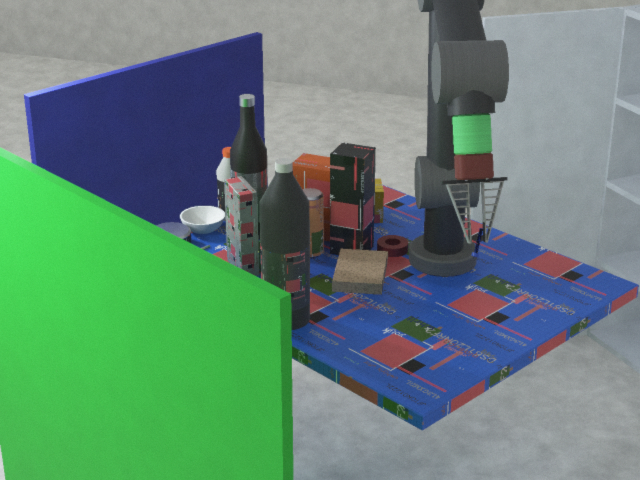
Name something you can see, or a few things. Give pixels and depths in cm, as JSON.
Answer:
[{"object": "bowl", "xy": [203, 218], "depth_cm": 254.4}, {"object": "box", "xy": [242, 224], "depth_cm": 227.2}]

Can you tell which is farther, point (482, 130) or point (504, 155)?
point (504, 155)

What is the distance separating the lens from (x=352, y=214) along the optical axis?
2359 millimetres

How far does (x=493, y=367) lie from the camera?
2.04m

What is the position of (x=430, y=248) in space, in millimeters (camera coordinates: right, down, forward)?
(217, 17, 2342)

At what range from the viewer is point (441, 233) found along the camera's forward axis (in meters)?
2.32

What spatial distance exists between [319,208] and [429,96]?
1.029 ft

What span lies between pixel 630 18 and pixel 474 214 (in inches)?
25.58

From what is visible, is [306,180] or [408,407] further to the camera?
[306,180]

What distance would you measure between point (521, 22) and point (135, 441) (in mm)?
1593

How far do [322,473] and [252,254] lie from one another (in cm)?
82.9

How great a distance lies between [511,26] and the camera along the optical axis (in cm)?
301.2

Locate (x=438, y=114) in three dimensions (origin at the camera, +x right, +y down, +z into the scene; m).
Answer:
(0.222, -0.235, 2.237)

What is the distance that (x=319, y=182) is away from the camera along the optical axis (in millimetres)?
2419

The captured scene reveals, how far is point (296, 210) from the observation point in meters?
2.05

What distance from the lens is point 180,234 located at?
242.0cm

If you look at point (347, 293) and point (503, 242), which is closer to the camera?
point (347, 293)

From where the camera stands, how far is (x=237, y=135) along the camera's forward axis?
240.2 cm
